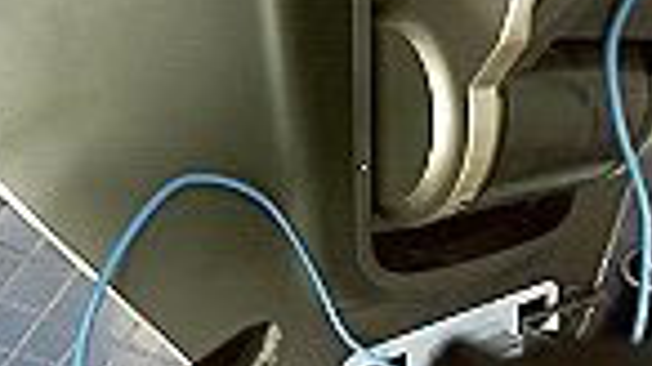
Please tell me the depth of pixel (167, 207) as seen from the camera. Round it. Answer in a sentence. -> It's about 21 cm away.
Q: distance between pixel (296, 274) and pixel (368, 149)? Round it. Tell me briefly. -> roughly 9 cm
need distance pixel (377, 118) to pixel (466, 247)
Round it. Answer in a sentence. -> It comes to 13 cm.
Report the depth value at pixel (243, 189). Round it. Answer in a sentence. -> It's roughly 22 cm from the lens.
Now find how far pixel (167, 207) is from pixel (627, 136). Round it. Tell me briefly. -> 26 cm or so.
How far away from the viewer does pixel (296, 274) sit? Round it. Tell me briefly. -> Maybe 24 cm.
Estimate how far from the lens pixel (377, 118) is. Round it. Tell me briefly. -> Maybe 22 cm.
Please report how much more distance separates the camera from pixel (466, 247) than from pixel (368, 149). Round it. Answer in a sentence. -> Pixel (466, 247) sits 8 cm further back.
